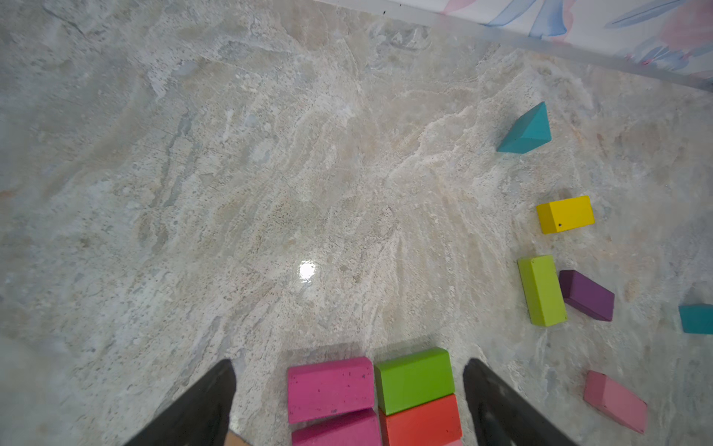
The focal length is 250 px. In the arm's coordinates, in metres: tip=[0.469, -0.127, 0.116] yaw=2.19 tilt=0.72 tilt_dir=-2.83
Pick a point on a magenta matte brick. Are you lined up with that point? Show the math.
Magenta matte brick: pixel (330, 389)
Spot straight below the gripper: (317, 327)
Error right in the picture: about 0.007 m
Error up in the picture: about -0.036 m
Picture right, in the arm's axes = (cos(yaw), sin(yaw)) = (cos(2.19), sin(2.19)) = (-0.580, 0.814)
Picture up, in the arm's axes = (-sin(yaw), cos(yaw)) = (-0.814, -0.580)
Move = error right * picture right + error up * picture up = 0.007 * (-0.580, 0.814) + (-0.036) * (-0.814, -0.580) = (0.025, 0.027) m
Target = tip + move = (0.469, -0.127) + (0.025, 0.027) = (0.494, -0.100) m
Length of the move = sqrt(0.025^2 + 0.027^2) = 0.037 m
Lined up (within 0.02 m)? 0.037 >= 0.02, so no
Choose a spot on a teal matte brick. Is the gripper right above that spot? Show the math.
Teal matte brick: pixel (528, 133)
Spot straight below the gripper: (317, 327)
Error right in the picture: about 0.198 m
Error up in the picture: about 0.162 m
Picture right, in the arm's axes = (cos(yaw), sin(yaw)) = (cos(2.19), sin(2.19)) = (-0.580, 0.814)
Picture up, in the arm's axes = (-sin(yaw), cos(yaw)) = (-0.814, -0.580)
Move = error right * picture right + error up * picture up = 0.198 * (-0.580, 0.814) + 0.162 * (-0.814, -0.580) = (-0.247, 0.067) m
Target = tip + move = (0.469, -0.127) + (-0.247, 0.067) = (0.222, -0.060) m
Length of the move = sqrt((-0.247)^2 + 0.067^2) = 0.256 m
Lined up (within 0.02 m)? 0.256 >= 0.02, so no
